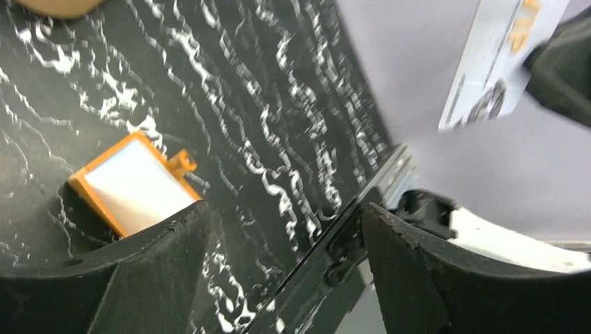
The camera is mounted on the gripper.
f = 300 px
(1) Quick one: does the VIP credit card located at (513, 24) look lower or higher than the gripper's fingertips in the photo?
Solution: higher
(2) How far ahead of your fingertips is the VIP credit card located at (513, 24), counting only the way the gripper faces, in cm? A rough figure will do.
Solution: 5 cm
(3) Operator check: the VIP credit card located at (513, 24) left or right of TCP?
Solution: right
